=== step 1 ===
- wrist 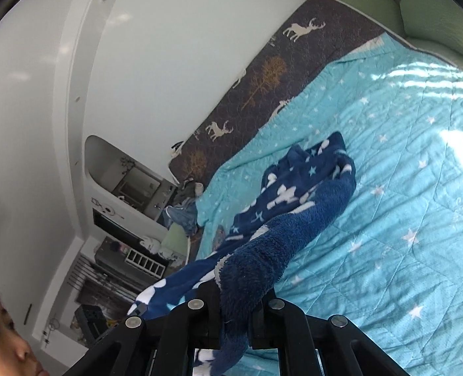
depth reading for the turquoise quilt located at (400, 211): 0.24 metres
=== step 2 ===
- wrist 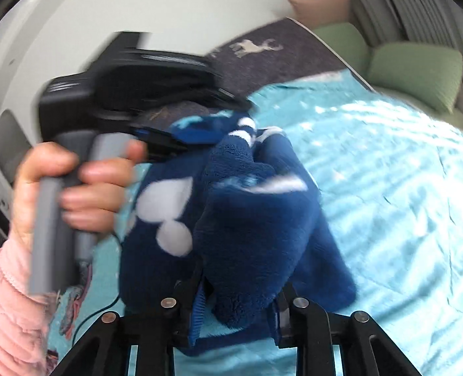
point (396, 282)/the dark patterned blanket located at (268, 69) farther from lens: the dark patterned blanket located at (268, 69)
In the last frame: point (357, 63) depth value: 0.76 metres
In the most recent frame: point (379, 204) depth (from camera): 0.19 metres
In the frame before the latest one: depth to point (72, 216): 3.13 metres
